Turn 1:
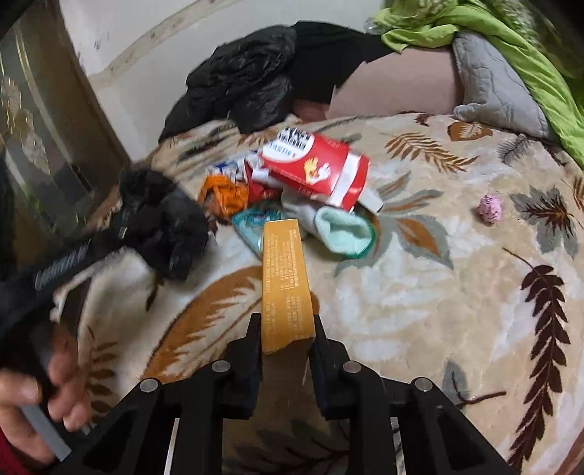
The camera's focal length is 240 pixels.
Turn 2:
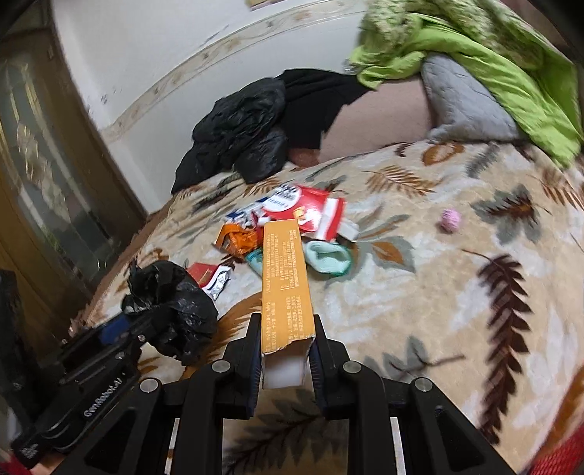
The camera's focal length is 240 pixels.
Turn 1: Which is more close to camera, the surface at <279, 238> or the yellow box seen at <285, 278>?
Going with the yellow box seen at <285, 278>.
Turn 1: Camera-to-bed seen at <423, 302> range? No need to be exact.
The depth is 6 inches.
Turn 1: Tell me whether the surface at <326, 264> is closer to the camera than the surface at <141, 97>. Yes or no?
Yes.
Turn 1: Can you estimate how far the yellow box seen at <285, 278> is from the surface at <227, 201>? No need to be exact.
That's roughly 6 inches.
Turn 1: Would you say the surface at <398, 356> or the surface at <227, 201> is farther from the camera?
Farther: the surface at <227, 201>
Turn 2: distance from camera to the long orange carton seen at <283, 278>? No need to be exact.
Estimated at 5 inches.
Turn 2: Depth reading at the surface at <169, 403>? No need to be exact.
Estimated at 2 inches.
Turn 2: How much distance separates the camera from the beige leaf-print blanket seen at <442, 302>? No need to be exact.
7 inches, roughly.
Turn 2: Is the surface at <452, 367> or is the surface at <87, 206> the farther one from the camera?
Looks like the surface at <87, 206>.
